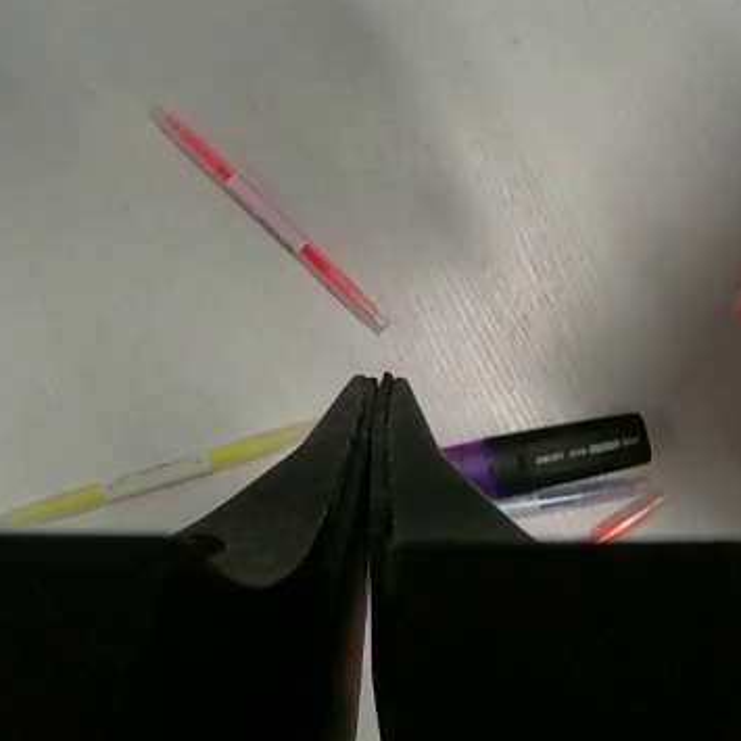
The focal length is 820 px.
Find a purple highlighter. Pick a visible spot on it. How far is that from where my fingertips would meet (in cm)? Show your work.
Where the fingertips would meet: pixel (379, 397), depth ~ 14.9 cm
Purple highlighter: pixel (535, 460), depth ~ 36.2 cm
Forward = object depth - fingertip depth = 36.2 - 14.9 = 21.3 cm
Right of the fingertips ~ 6.0 cm
Down from the fingertips ~ 5.1 cm
Distance = sqrt(forward**2 + right**2 + down**2) = sqrt(21.3**2 + 6.0**2 + 5.1**2) = 22.7 cm
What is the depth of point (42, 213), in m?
0.387
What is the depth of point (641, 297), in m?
0.389
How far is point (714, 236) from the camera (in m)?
0.395
